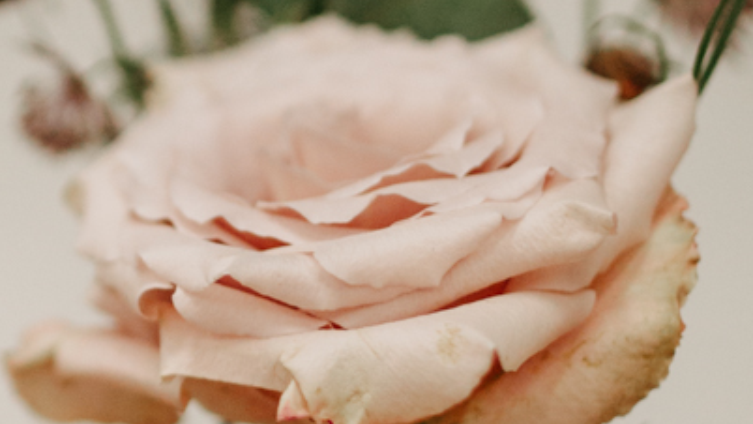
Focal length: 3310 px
Along the viewing direction, how far away is the rose petal @ x=418, y=359?
Answer: 0.447 meters.
Along the viewing direction, how far away is the pink rose @ x=383, y=242?
Answer: 0.452 meters.
Along the viewing direction, how far away is the spot at x=546, y=348?
Answer: 0.459 meters.
Along the viewing direction, how far away is the spot at x=501, y=372?
Answer: 0.460 meters.
Along the viewing direction, how far away is the spot at x=190, y=276?
Answer: 0.458 meters.
Along the viewing direction, how far away is the spot at x=426, y=348?
Answer: 0.447 meters.
